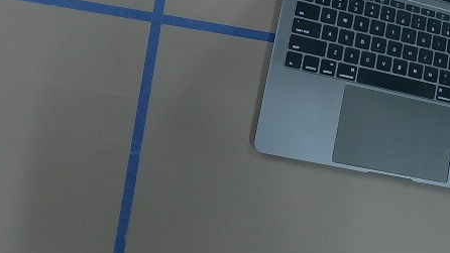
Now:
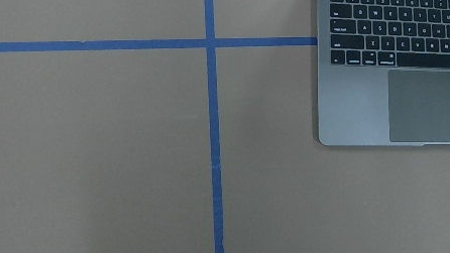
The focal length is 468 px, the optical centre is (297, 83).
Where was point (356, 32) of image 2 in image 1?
[319, 37]
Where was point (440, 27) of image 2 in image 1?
[412, 49]
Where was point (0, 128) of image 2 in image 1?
out of view
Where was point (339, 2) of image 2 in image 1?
[308, 1]
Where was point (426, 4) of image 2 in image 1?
[402, 22]
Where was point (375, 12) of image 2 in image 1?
[345, 20]
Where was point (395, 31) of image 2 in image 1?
[362, 44]
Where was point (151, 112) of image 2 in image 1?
[76, 80]
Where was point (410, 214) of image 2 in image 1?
[337, 243]
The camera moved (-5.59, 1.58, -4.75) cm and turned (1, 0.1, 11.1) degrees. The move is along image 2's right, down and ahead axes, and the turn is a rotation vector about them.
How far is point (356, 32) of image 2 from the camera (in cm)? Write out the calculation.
In image 1: (319, 37)
Lens distortion: small
With the camera's turn undone = (319, 37) rotated by (-1, -0.1, -11.1) degrees = (310, 42)
Parallax in x = 310 - 356 = -46 px
Pixels from centre = 310 - 297 = 13 px
Depth = (focal length * move right - pixels from centre * move ahead) / parallax = (468 * (-5.59) - 13 * (-4.75)) / (-46) = (-2616.12 - (-61.75)) / (-46) = -2554.37 / (-46) = 55.5 cm
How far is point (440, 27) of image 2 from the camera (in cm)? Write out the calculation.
In image 1: (412, 49)
Lens distortion: small
With the camera's turn undone = (412, 49) rotated by (-1, -0.1, -11.1) degrees = (403, 36)
Parallax in x = 403 - 440 = -37 px
Pixels from centre = 403 - 297 = 106 px
Depth = (focal length * move right - pixels from centre * move ahead) / parallax = (468 * (-5.59) - 106 * (-4.75)) / (-37) = (-2616.12 - (-503.5)) / (-37) = -2112.62 / (-37) = 57.1 cm
